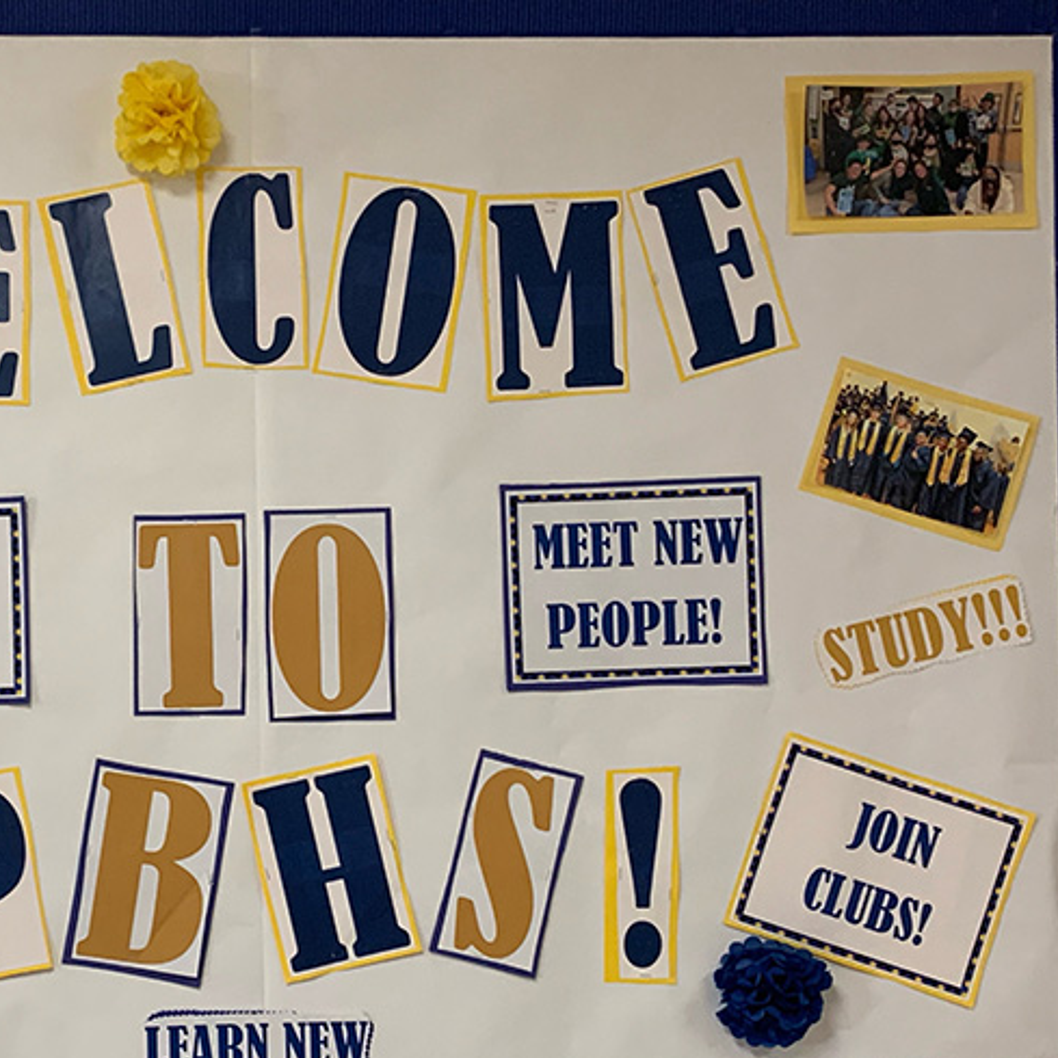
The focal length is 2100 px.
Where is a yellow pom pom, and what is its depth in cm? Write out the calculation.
Location: (165, 120)
Edge pixels: (154, 63), (176, 174)
Size in pixels = √((176 − 154)² + (174 − 63)²) = 113 px
True size ≈ 11.9 cm
Distance = focal length × true size ÷ size in pixels = 2100 × 11.9 ÷ 113 = 221.2 cm
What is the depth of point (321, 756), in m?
2.283
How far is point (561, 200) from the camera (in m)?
2.293
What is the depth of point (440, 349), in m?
2.287
